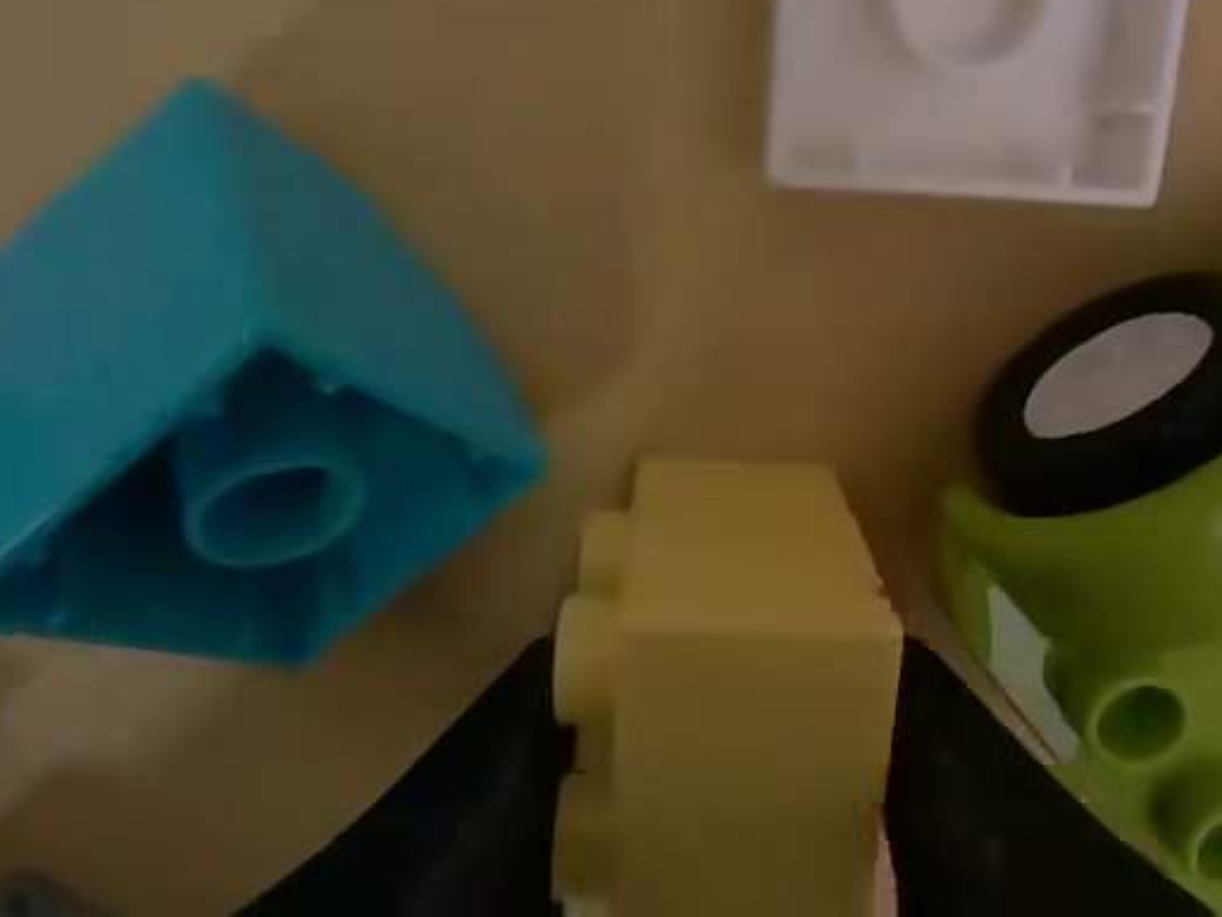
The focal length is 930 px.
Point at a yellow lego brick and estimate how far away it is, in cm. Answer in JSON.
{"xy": [730, 632], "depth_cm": 6.4}
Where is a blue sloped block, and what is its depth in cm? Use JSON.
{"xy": [215, 267], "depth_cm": 6.5}
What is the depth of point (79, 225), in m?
0.078
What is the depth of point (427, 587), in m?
0.098
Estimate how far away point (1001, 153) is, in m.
0.078
